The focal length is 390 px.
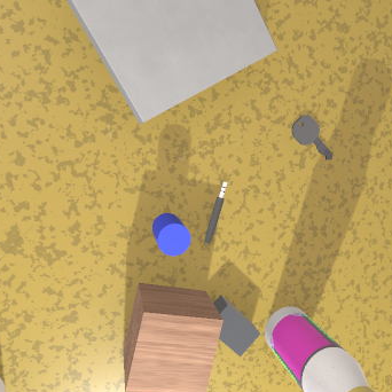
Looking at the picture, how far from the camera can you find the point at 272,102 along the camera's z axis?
32.7 cm

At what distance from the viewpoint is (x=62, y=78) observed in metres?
0.295

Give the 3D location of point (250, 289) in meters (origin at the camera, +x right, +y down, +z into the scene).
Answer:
(0.049, 0.082, 0.347)

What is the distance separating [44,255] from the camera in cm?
31.0

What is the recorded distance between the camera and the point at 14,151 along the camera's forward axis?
0.296m

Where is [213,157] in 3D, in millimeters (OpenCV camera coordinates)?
(15, -32, 324)

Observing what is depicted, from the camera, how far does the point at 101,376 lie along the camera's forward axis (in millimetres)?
332

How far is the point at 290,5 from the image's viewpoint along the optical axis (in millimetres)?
319

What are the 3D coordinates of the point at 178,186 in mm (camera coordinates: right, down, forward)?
(-13, -8, 322)

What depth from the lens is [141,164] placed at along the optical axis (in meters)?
0.314

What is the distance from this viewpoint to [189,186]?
32.4 centimetres

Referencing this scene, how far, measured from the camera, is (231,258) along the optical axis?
340mm
